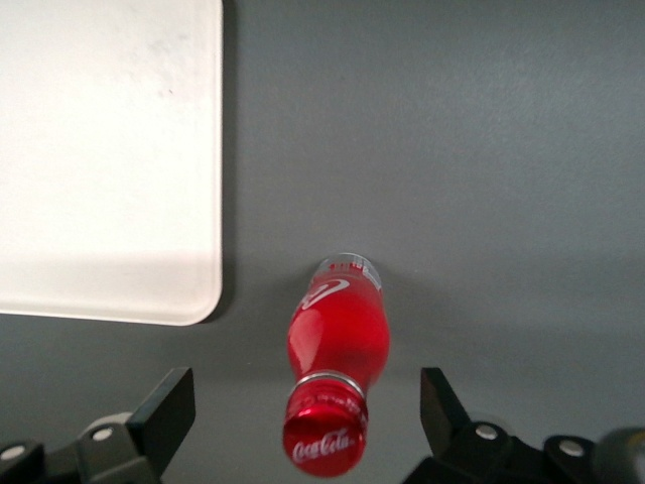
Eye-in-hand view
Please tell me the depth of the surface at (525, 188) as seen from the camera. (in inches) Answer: About 11.0 inches.
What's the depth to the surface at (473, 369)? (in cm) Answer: Roughly 30.1 centimetres from the viewpoint.
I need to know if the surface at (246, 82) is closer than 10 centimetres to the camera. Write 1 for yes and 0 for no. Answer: 0
